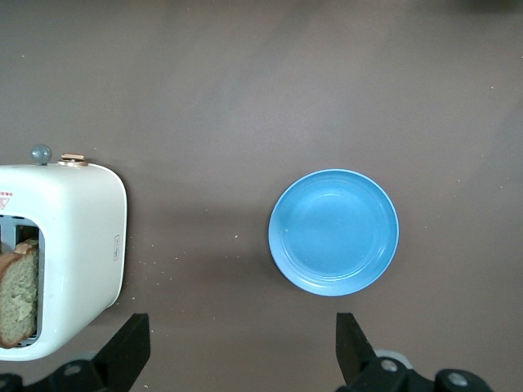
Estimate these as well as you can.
Along the gripper's pointing direction, the blue plate at (x=335, y=228) lies ahead of the fingertips by 33.8 centimetres.
The horizontal and vertical correction to target the cream toaster-like appliance at (x=68, y=203) is 20.7 centimetres left and 4.1 centimetres up.
The distance from the fingertips to the slice at (x=19, y=265) is 29.5 centimetres.
